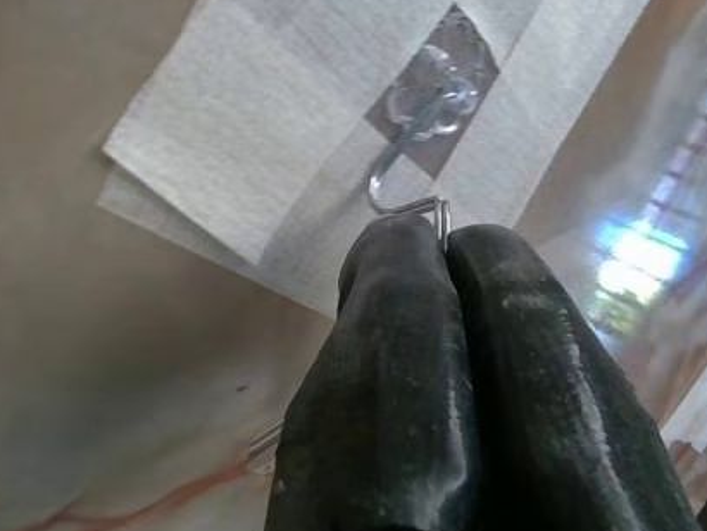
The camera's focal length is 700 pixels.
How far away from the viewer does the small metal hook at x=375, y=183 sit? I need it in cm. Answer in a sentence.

Along the camera's viewing axis, the small metal hook at x=375, y=183 is 13.2 centimetres out.

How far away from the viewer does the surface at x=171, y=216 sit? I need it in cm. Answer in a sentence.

Along the camera's viewing axis, the surface at x=171, y=216 is 10.9 centimetres out.

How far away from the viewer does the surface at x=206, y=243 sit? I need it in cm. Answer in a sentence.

Along the camera's viewing axis, the surface at x=206, y=243 is 11.6 centimetres out.

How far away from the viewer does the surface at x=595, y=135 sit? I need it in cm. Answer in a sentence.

Along the camera's viewing axis, the surface at x=595, y=135 is 17.5 centimetres out.

